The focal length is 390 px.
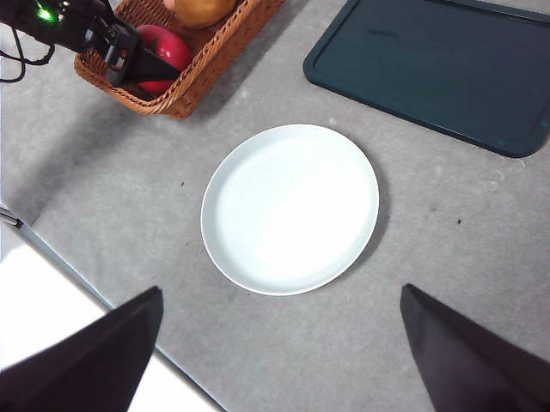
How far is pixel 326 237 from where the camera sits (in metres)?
0.38

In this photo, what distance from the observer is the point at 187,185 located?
459mm

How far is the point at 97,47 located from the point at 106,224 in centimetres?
20.1

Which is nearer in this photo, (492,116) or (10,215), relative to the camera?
(492,116)

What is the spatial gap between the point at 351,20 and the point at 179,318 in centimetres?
40.1

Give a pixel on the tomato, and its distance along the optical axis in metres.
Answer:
(168, 47), 0.457 metres

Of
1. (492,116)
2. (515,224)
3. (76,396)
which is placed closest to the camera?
(76,396)

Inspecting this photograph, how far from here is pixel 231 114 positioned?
482mm

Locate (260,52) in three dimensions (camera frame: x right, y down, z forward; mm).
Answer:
(-27, -199, 507)

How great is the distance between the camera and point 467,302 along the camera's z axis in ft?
1.07

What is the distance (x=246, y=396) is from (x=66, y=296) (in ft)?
0.80

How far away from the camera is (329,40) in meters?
0.47

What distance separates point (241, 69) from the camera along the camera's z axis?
506 millimetres

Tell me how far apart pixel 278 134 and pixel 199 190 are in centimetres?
11.2

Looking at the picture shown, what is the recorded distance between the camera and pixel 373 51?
450mm

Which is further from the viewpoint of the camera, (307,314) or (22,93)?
(22,93)

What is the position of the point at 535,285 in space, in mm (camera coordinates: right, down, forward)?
(206, 66, 316)

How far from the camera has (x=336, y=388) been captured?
0.33 meters
